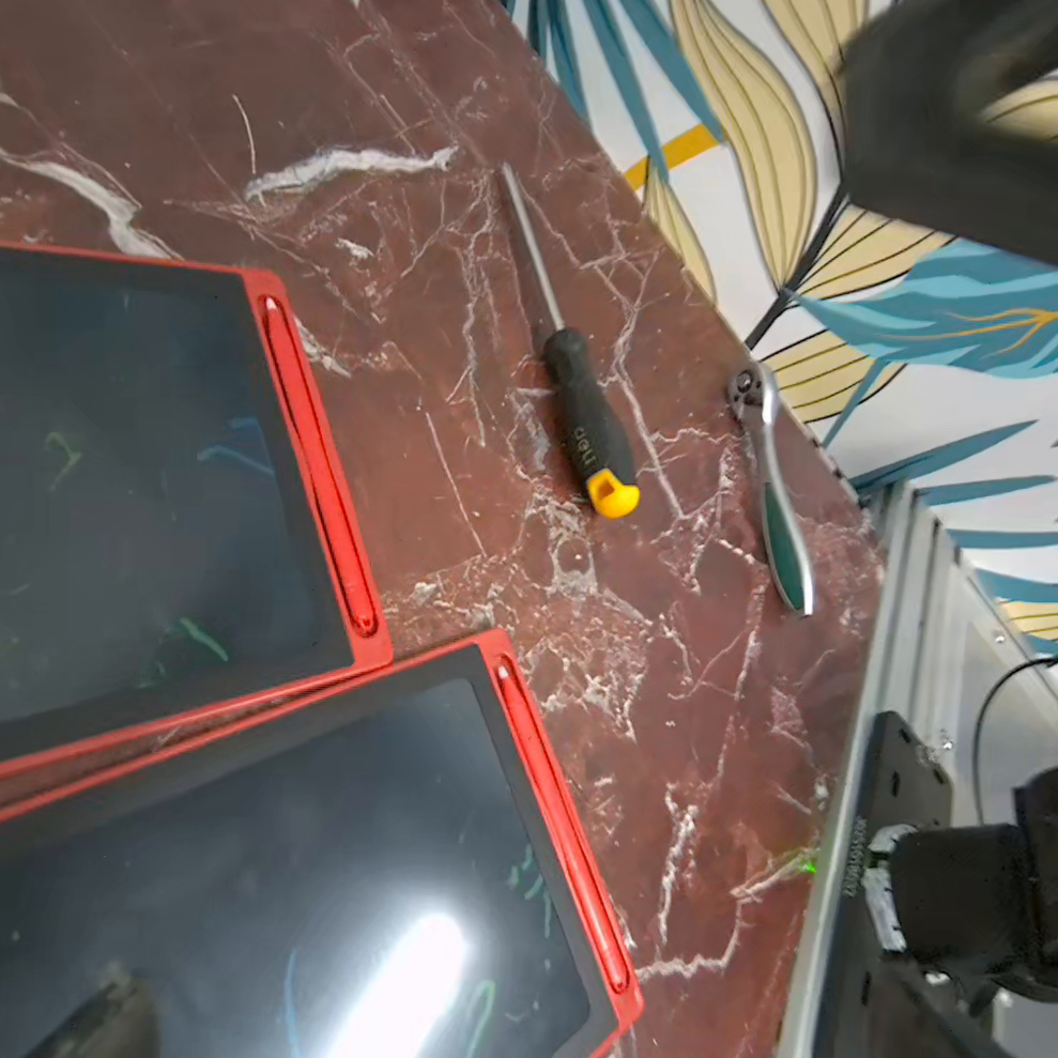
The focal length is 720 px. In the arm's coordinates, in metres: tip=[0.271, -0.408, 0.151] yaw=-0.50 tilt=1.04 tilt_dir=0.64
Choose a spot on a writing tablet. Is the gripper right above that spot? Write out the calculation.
Writing tablet: at (211, 899)
Going straight down, the gripper lands at: (224, 972)
Error right in the picture ≈ -0.006 m
Error up in the picture ≈ 0.017 m
Picture right, in the arm's axes = (cos(yaw), sin(yaw)) = (cos(-0.50), sin(-0.50)) = (0.878, -0.479)
Picture up, in the arm's axes = (-sin(yaw), cos(yaw)) = (0.479, 0.878)
Move = error right × picture right + error up × picture up = -0.006 × (0.878, -0.479) + 0.017 × (0.479, 0.878) = (0.003, 0.018) m
New position = tip + move = (0.271, -0.408) + (0.003, 0.018) = (0.274, -0.390) m
Distance to move = √(0.003² + 0.018²) = 0.018 m
Lined up (within 0.02 m)? 0.018 < 0.02, so yes
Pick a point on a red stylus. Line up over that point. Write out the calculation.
Red stylus: at (560, 829)
Going straight down, the gripper lands at: (224, 972)
Error right in the picture ≈ 0.115 m
Error up in the picture ≈ 0.044 m
Picture right, in the arm's axes = (cos(yaw), sin(yaw)) = (cos(-0.50), sin(-0.50)) = (0.878, -0.479)
Picture up, in the arm's axes = (-sin(yaw), cos(yaw)) = (0.479, 0.878)
Move = error right × picture right + error up × picture up = 0.115 × (0.878, -0.479) + 0.044 × (0.479, 0.878) = (0.122, -0.016) m
New position = tip + move = (0.271, -0.408) + (0.122, -0.016) = (0.393, -0.424) m
Distance to move = √(0.122² + (-0.016)²) = 0.123 m
Lined up before the move (within 0.02 m)? 0.123 ≥ 0.02, so no
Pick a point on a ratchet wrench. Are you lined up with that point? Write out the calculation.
Ratchet wrench: at (778, 497)
Going straight down, the gripper lands at: (224, 972)
Error right in the picture ≈ 0.268 m
Error up in the picture ≈ 0.225 m
Picture right, in the arm's axes = (cos(yaw), sin(yaw)) = (cos(-0.50), sin(-0.50)) = (0.878, -0.479)
Picture up, in the arm's axes = (-sin(yaw), cos(yaw)) = (0.479, 0.878)
Move = error right × picture right + error up × picture up = 0.268 × (0.878, -0.479) + 0.225 × (0.479, 0.878) = (0.343, 0.069) m
New position = tip + move = (0.271, -0.408) + (0.343, 0.069) = (0.614, -0.339) m
Distance to move = √(0.343² + 0.069²) = 0.350 m
Lined up (within 0.02 m)? 0.350 ≥ 0.02, so no
